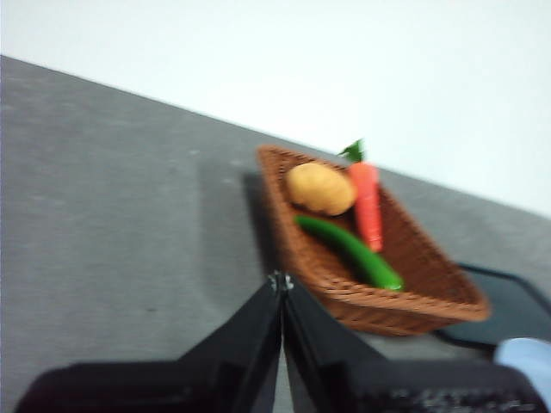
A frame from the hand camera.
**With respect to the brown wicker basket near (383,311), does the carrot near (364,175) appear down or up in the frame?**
up

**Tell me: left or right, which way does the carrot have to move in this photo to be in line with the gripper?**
left

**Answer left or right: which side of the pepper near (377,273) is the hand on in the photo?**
left

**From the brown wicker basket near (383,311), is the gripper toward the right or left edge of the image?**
left

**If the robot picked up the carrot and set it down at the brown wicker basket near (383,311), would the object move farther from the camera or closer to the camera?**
closer

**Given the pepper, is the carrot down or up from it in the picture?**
up

